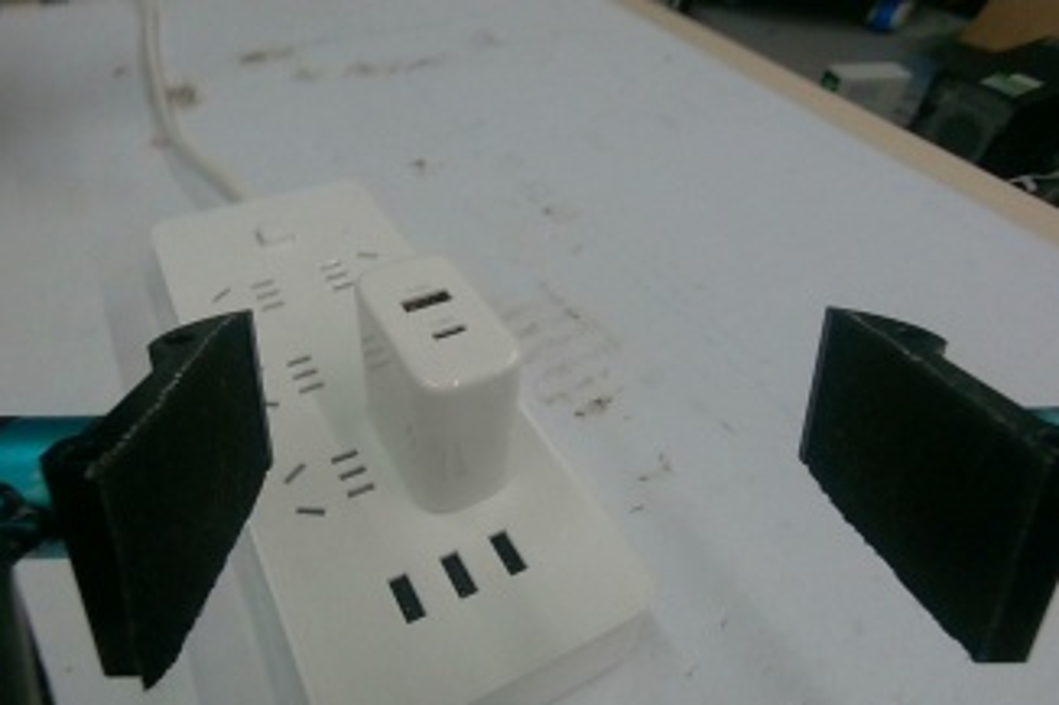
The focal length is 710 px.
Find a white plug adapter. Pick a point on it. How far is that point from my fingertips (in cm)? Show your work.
Where the fingertips would meet: at (536, 430), depth ≈ 11.2 cm
White plug adapter: at (440, 349), depth ≈ 15.9 cm
Ahead = object depth - fingertip depth = 15.9 - 11.2 = 4.7 cm
Right of the fingertips ≈ -1.8 cm
Down from the fingertips ≈ -1.5 cm
Total distance = √(ahead² + right² + down²) = √(4.7² + (-1.8)² + (-1.5)²) = 5.3 cm
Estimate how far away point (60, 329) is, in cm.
26.9
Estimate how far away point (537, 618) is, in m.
0.167
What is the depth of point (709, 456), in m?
0.242
